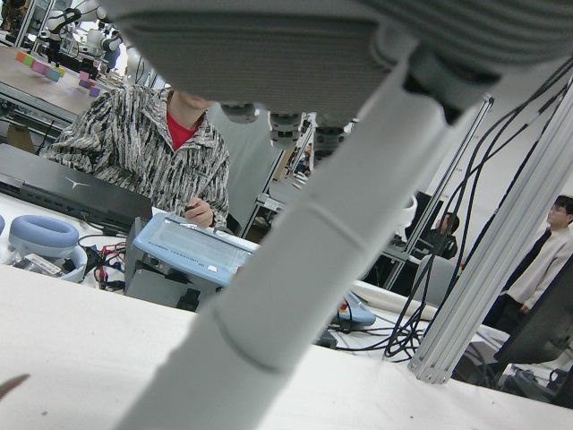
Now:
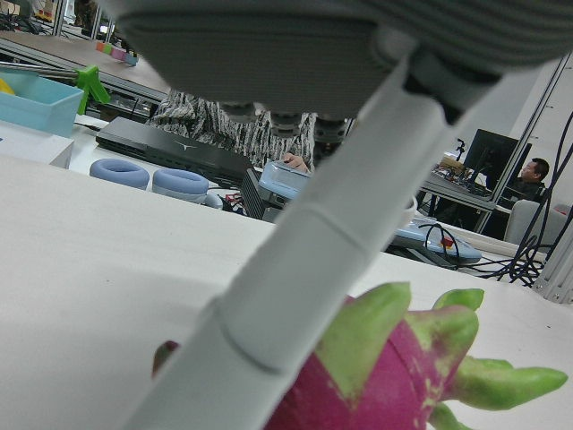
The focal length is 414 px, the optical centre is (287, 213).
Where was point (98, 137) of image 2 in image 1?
out of view
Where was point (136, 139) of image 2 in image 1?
[13, 173]
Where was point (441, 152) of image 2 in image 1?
moved
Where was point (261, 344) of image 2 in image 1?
moved
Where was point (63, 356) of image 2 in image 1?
out of view
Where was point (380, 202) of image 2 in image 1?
moved
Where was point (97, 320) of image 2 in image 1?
out of view
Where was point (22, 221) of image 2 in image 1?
out of view
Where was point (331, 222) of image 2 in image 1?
moved
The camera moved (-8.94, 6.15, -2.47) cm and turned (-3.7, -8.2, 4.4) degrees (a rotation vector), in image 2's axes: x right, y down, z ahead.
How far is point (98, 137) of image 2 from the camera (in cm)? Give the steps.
In image 1: out of view, so can't triangulate
Depth by eye ≈ 82.8 cm
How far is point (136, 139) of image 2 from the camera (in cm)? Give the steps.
In image 1: (13, 173)
Lens distortion: small
Corrected for the turn = (13, 173) rotated by (3.7, 8.2, -4.4) degrees = (87, 168)
Parallax in x = 87 - 136 = -49 px
Pixels from centre = 87 - 287 = -200 px
Depth = (focal length * move right - pixels from centre * move ahead) / parallax = (414 * (-8.94) - (-200) * (-2.47)) / (-49) = (-3701.16 - 494) / (-49) = -4195.16 / (-49) = 85.6 cm
